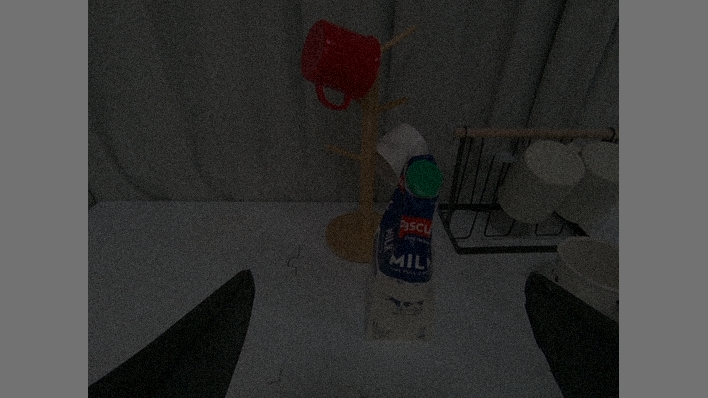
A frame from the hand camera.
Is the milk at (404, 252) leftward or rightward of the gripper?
right
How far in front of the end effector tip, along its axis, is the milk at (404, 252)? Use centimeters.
16.7
